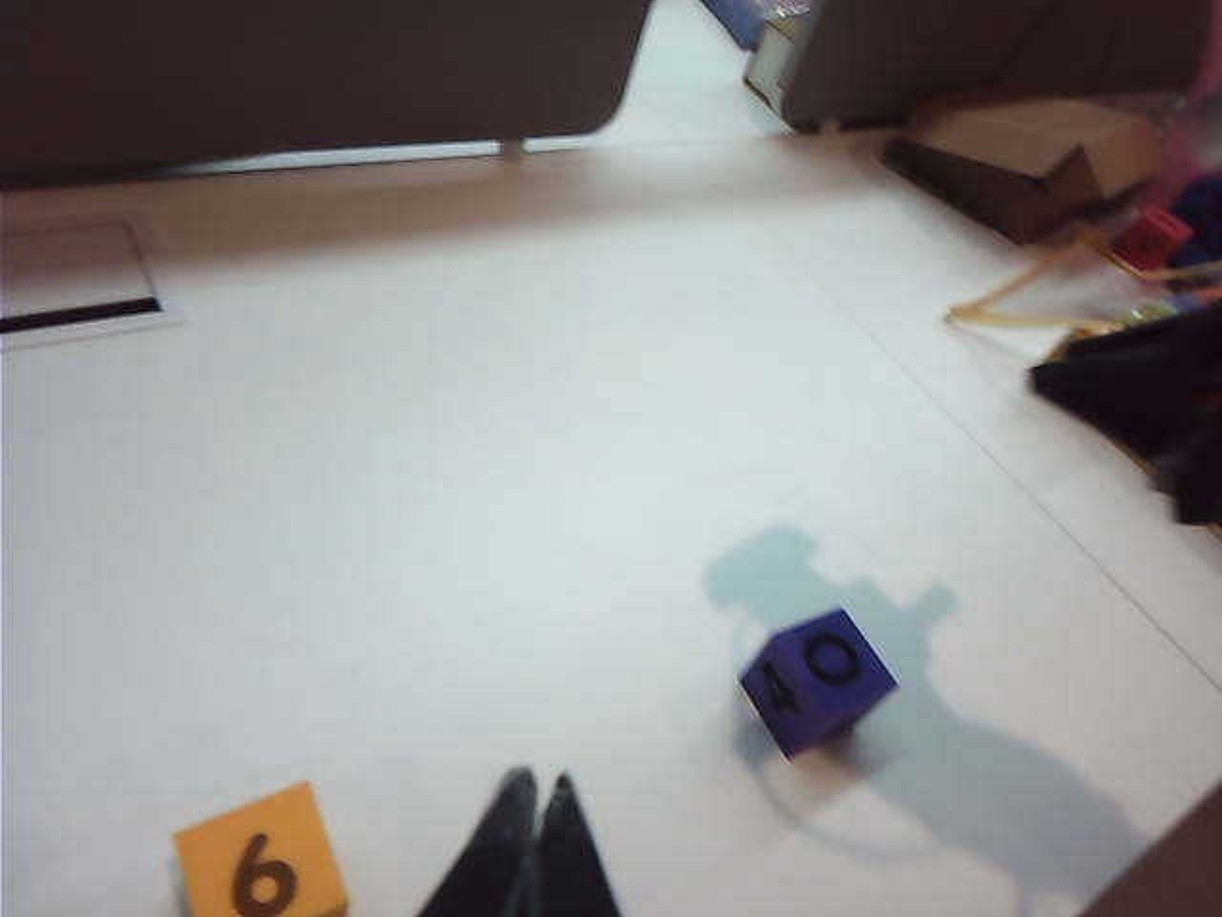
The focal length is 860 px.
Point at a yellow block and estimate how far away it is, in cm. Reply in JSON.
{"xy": [260, 862], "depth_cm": 32.1}
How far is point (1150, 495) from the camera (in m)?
0.711
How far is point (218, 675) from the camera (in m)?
0.416
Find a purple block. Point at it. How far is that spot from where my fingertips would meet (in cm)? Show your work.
Where the fingertips would meet: at (542, 808), depth ≈ 9.5 cm
Purple block: at (820, 673), depth ≈ 44.5 cm
Ahead = object depth - fingertip depth = 44.5 - 9.5 = 35.0 cm
Right of the fingertips ≈ 10.8 cm
Down from the fingertips ≈ 7.1 cm
Straight-line distance = sqrt(ahead^2 + right^2 + down^2) = sqrt(35.0^2 + 10.8^2 + 7.1^2) = 37.3 cm
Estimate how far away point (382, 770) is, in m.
0.406
